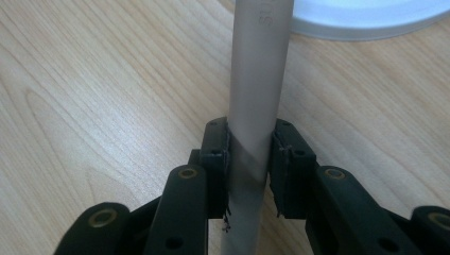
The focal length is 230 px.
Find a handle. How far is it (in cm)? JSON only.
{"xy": [258, 80], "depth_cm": 7.3}
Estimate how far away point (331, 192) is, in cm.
6.2
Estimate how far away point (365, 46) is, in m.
0.13
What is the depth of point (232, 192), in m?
0.09
